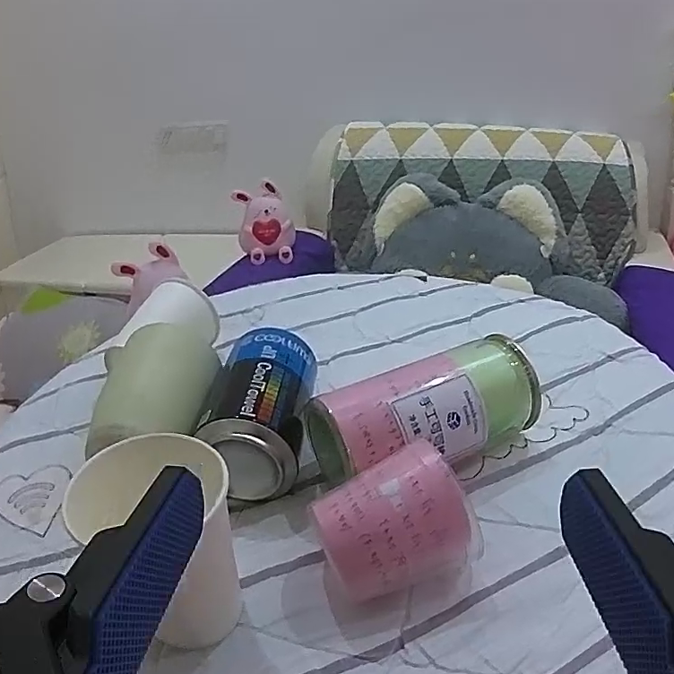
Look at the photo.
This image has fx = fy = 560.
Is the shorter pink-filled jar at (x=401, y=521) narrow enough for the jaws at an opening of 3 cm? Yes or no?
No
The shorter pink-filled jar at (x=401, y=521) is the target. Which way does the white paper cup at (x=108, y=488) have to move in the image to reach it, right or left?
right
